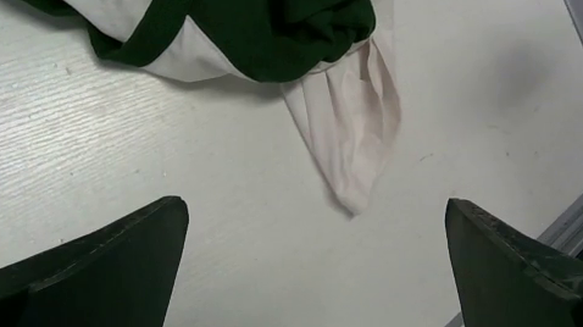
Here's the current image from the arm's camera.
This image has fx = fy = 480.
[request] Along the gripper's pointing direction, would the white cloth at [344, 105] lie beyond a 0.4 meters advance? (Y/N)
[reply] N
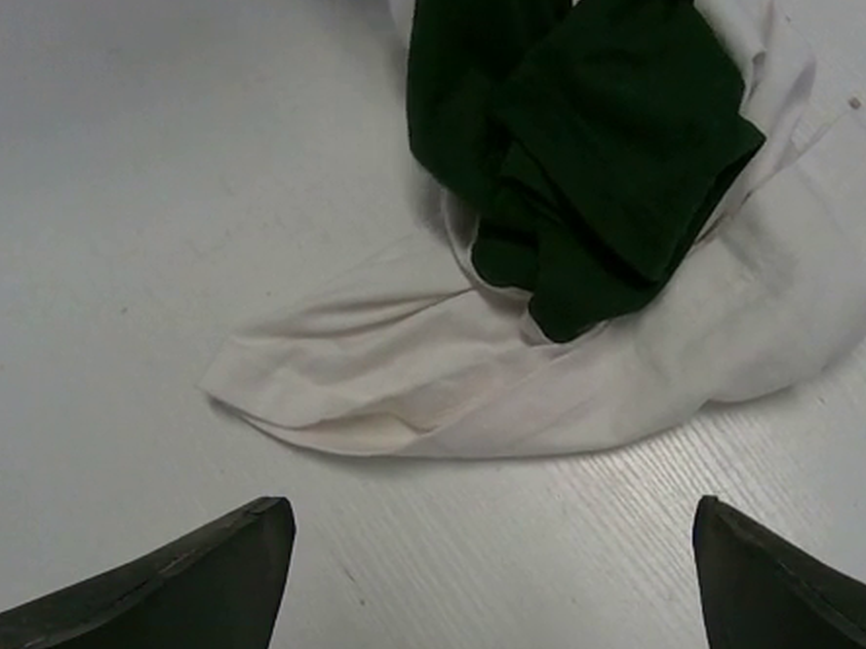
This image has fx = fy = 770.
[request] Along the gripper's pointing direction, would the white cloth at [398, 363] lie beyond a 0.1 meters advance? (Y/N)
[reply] Y
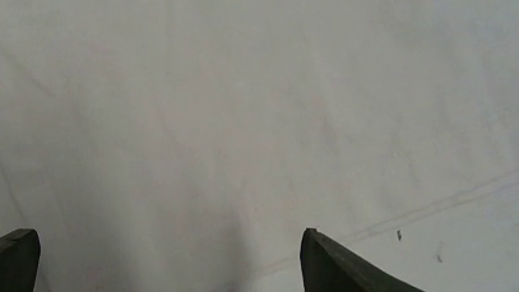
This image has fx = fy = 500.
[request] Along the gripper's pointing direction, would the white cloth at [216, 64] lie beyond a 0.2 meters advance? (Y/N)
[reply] N
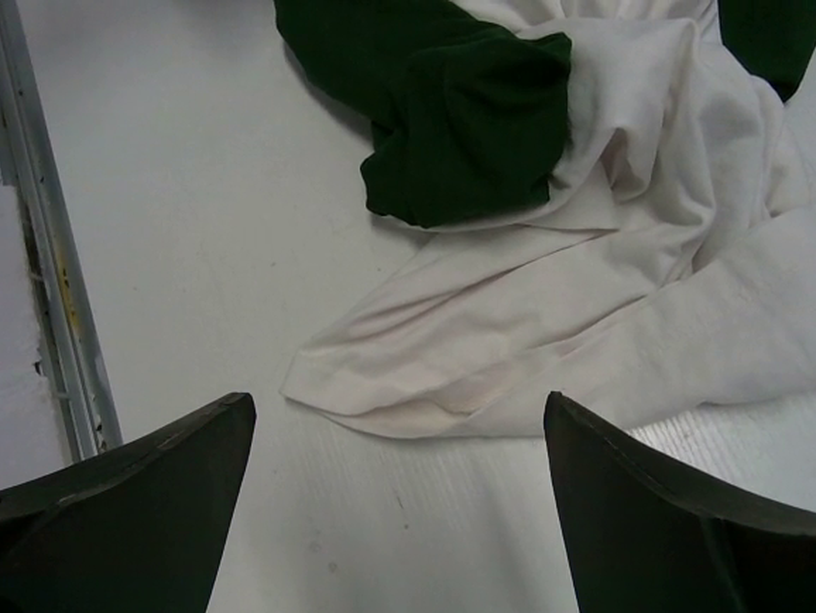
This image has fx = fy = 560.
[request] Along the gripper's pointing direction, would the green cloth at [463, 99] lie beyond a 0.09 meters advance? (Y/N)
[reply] Y
